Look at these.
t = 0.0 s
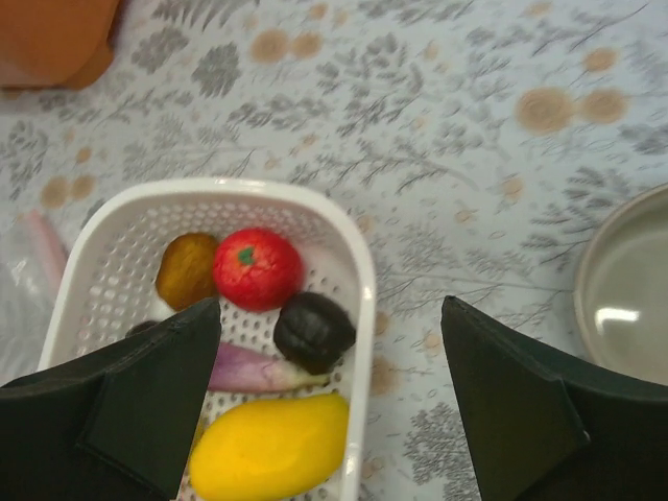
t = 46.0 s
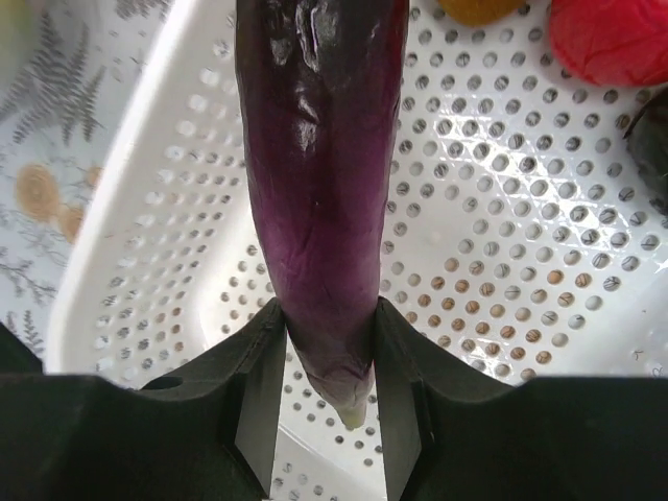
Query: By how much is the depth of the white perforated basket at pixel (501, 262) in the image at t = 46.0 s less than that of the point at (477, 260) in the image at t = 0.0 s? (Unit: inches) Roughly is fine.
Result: 4
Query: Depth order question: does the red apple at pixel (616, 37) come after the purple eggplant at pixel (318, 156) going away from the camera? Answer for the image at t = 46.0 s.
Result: Yes
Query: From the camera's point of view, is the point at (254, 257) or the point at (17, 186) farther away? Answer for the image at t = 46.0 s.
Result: point at (17, 186)
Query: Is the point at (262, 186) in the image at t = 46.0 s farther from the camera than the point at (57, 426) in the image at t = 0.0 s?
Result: Yes
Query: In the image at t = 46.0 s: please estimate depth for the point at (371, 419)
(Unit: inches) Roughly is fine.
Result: 9
